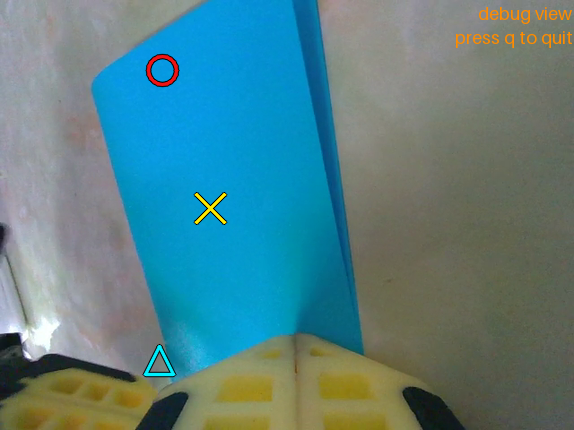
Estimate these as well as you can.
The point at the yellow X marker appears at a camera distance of 10.7 centimetres.
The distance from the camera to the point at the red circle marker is 10.8 centimetres.
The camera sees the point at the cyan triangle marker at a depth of 16.1 centimetres.
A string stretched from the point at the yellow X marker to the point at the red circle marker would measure 4.6 centimetres.
